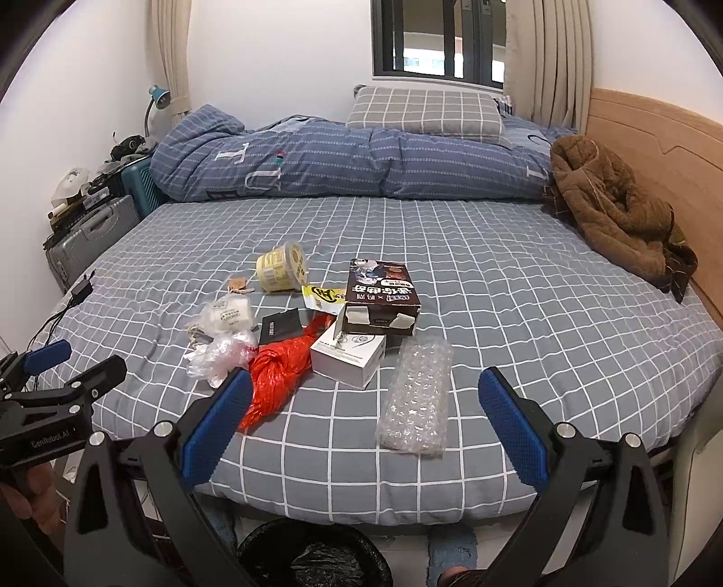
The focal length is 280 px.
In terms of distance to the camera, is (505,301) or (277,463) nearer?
(277,463)

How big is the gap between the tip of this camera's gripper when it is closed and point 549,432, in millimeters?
85

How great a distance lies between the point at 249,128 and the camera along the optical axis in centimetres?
111.7

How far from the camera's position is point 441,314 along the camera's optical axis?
16.57 inches

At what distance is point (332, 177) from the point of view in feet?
2.69

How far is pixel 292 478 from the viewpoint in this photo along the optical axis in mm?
230

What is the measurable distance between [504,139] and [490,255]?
0.55 m

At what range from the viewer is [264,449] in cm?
24.6

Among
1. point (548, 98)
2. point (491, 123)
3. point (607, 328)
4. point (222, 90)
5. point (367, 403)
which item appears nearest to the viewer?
point (367, 403)

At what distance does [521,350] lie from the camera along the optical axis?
13.97 inches

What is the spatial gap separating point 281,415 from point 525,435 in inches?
10.57

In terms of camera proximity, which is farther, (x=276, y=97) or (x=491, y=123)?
(x=276, y=97)

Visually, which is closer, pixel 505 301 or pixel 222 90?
pixel 505 301

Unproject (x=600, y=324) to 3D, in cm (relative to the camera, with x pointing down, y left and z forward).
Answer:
(5.4, -41.1, 36.5)

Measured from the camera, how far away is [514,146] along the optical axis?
2.625 ft

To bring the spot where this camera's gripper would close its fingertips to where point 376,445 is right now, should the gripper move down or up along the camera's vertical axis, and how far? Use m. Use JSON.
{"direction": "down", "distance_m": 0.118}

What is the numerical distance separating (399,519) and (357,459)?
88 mm

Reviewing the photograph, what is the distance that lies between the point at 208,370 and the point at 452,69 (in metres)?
1.54

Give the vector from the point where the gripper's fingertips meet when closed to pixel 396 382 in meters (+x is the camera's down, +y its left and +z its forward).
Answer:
(0.057, -0.029, 0.158)

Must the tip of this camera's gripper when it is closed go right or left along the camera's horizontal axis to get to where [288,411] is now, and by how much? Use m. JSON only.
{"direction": "left", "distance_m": 0.089}

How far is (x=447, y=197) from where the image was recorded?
0.85 metres

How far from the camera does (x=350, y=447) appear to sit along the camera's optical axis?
252 millimetres

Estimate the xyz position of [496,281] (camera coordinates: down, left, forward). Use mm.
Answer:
(-24, -238, 481)

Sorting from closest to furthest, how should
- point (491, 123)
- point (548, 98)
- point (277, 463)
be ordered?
point (277, 463) → point (491, 123) → point (548, 98)

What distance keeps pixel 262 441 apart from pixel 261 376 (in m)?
0.07

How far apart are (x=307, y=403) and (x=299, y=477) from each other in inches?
3.37

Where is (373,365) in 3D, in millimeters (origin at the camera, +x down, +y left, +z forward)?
(84, -7, 324)
